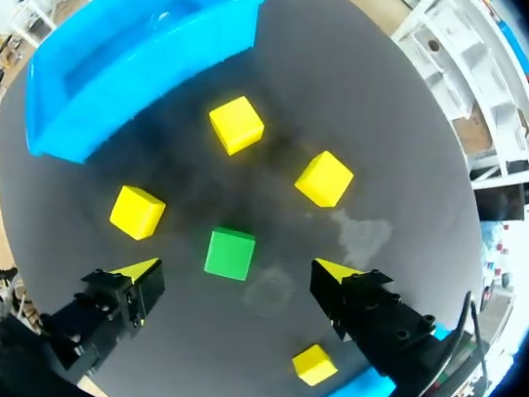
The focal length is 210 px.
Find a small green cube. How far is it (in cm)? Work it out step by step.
Location: (229, 253)
Edges: (208, 249), (251, 259)
Size in pixels = √((251 − 208)² + (259 − 249)²) = 44 px
Real size ≈ 2.9 cm
Depth = focal length × real size ÷ size in pixels = 210 × 2.9 ÷ 44 = 13.8 cm
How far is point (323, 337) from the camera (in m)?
0.151
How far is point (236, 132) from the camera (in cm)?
13.9
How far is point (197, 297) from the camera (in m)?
0.155
